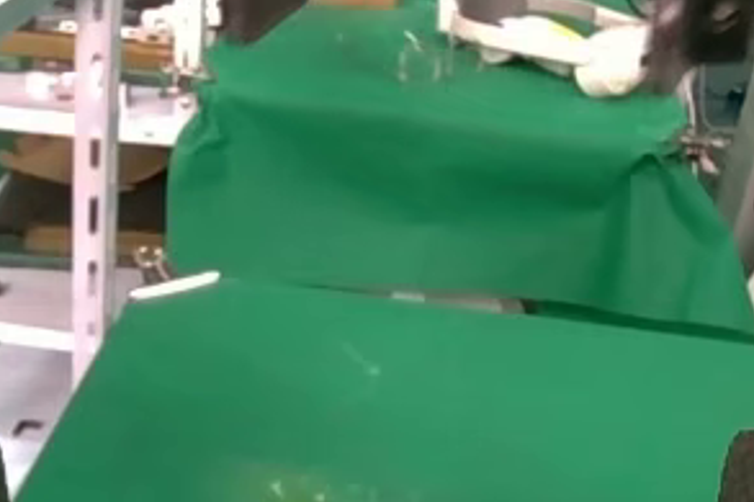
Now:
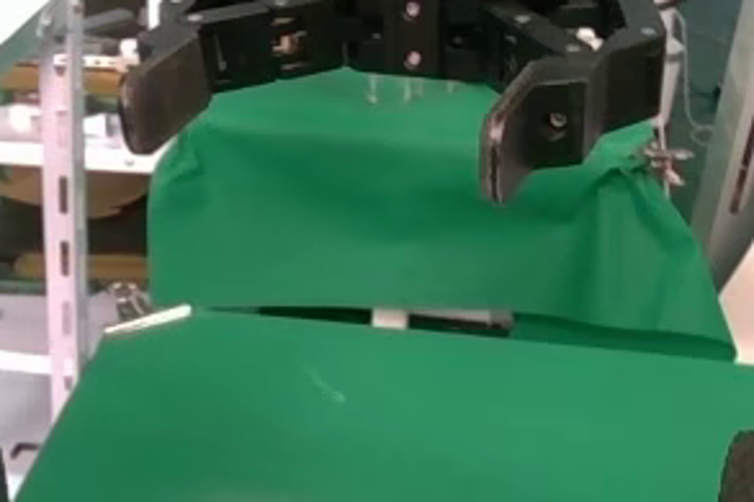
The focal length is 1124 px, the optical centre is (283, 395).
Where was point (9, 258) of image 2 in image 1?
[19, 231]
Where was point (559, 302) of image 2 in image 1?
[586, 289]
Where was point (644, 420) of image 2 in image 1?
[691, 405]
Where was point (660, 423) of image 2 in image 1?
[707, 408]
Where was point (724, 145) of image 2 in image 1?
[747, 145]
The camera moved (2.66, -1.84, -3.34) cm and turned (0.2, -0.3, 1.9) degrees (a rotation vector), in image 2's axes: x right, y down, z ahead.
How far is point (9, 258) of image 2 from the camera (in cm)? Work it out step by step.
In image 1: (19, 231)
Lens distortion: small
Corrected for the turn = (19, 231) rotated by (-0.2, 0.3, -1.9) degrees = (20, 244)
Parallax in y = 244 - 258 = -14 px
Pixels from centre = 244 - 395 = -151 px
Depth = (focal length * move down - pixels from centre * move ahead) / parallax = (1124 * (-1.84) - (-151) * (-3.34)) / (-14) = (-2068.16 - 504.34) / (-14) = -2572.5 / (-14) = 183.8 cm
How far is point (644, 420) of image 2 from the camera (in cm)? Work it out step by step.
In image 1: (691, 405)
Lens distortion: small
Corrected for the turn = (691, 405) rotated by (-0.2, 0.3, -1.9) degrees = (698, 395)
Parallax in x = 698 - 644 = 54 px
Pixels from centre = 698 - 283 = 415 px
Depth = (focal length * move right - pixels from centre * move ahead) / parallax = (1124 * 2.66 - 415 * (-3.34)) / 54 = (2989.84 - (-1386.1)) / 54 = 4375.94 / 54 = 81.0 cm
